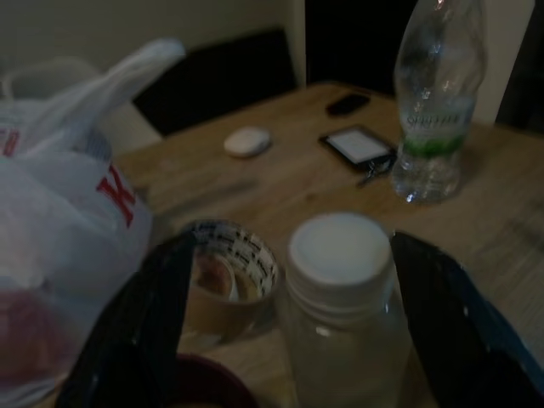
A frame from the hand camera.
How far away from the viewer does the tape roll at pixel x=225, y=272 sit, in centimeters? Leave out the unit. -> 26.9
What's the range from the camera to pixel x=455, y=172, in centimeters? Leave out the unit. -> 32.7
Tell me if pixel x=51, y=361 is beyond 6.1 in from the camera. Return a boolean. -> true
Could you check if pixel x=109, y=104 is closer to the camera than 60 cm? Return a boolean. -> true
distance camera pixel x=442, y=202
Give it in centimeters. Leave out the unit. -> 33.8
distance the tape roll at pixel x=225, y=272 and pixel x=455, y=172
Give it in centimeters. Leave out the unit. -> 23.3
